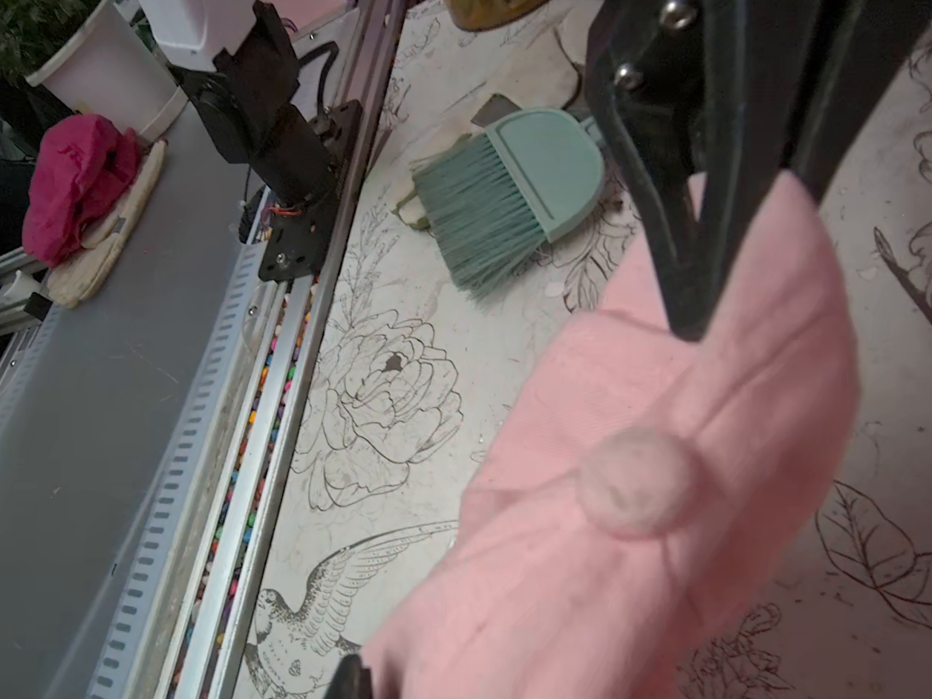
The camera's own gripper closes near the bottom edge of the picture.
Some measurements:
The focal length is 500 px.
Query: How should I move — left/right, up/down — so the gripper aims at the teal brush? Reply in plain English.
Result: In the wrist camera view, aligning the jaws with the teal brush takes a move of 6.6 cm right and 5.4 cm up.
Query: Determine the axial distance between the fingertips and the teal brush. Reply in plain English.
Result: Along the gripper's pointing direction, the teal brush lies ahead of the fingertips by 29.4 cm.
